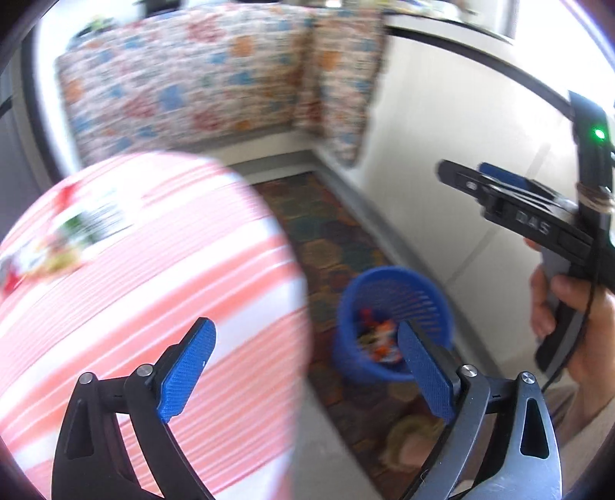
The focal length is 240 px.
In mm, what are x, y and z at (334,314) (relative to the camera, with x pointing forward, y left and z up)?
(653, -85, -167)

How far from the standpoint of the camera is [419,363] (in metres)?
0.081

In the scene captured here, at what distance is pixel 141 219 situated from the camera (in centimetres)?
22.6

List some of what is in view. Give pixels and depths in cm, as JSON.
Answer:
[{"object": "trash", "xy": [379, 339], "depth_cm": 53.6}, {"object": "pink striped cloth", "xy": [146, 269], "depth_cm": 18.8}]

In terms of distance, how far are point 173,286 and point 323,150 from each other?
0.901 metres

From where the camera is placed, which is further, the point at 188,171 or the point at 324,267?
the point at 324,267

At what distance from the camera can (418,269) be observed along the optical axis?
734 millimetres

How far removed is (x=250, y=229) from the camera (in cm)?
24.0

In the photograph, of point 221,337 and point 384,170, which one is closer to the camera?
point 221,337

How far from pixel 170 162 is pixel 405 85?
0.587m

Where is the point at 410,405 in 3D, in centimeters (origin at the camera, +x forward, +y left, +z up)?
(48.8, -28.0, -39.8)

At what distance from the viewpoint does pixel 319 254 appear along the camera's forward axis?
0.775 meters

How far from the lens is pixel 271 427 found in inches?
4.98

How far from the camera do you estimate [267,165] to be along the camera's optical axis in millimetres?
939

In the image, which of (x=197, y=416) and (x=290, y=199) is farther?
(x=290, y=199)

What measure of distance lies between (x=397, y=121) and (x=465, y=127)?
0.692ft

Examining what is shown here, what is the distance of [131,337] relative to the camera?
5.77 inches

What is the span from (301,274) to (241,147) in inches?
20.87
